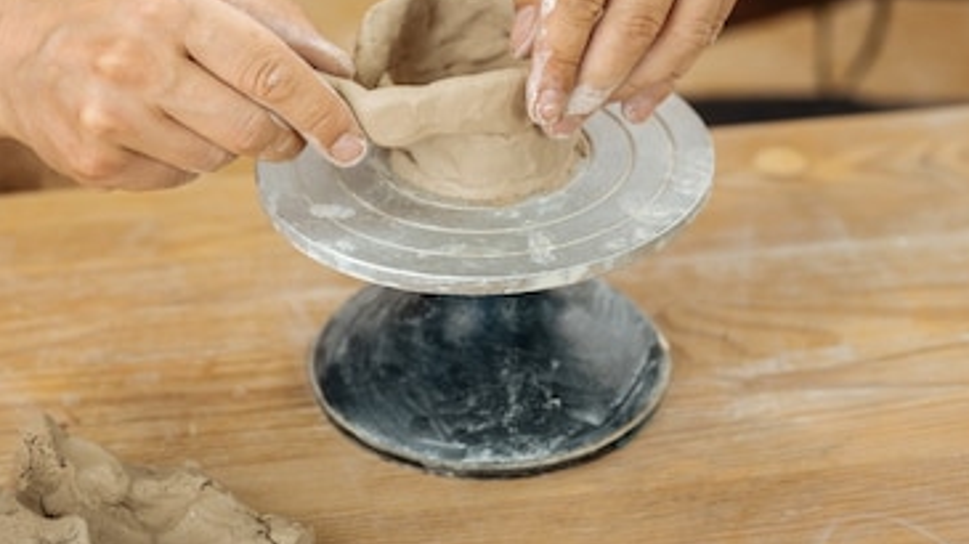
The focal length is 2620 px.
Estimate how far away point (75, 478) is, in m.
1.001
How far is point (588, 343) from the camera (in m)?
1.090
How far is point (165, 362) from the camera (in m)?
1.115
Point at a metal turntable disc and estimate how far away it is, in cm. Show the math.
Pixel: (508, 234)
Opposite edges: (285, 234), (710, 181)
Apparent size = √((710 - 285)² + (234 - 181)²) = 428 px
True size ≈ 17.0 cm
Distance = focal length × true size / apparent size = 2620 × 17.0 / 428 = 104.1 cm
